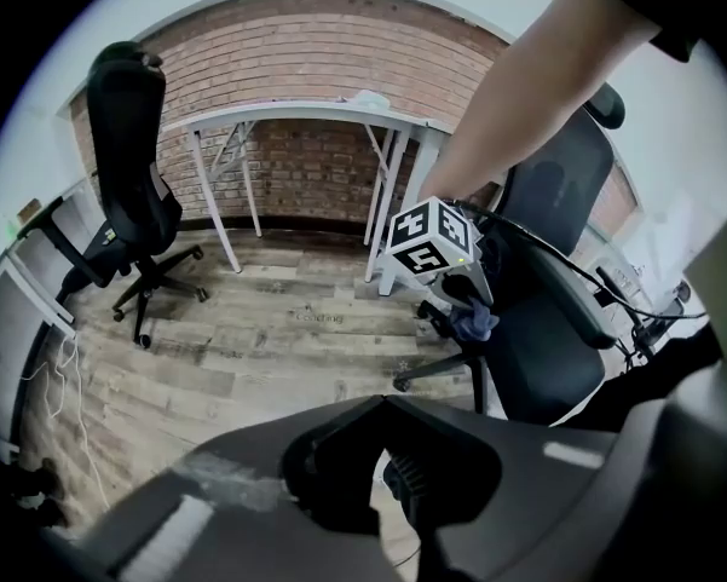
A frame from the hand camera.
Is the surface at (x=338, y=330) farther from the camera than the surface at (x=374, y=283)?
No
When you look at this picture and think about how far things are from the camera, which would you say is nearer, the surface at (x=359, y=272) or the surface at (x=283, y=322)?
The surface at (x=283, y=322)
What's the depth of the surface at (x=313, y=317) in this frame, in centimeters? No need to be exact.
About 80 centimetres
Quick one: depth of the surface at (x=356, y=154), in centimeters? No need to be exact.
About 89 centimetres
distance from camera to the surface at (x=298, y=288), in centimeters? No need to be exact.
About 89 centimetres
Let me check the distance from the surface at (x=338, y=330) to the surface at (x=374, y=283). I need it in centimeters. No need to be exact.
About 34 centimetres
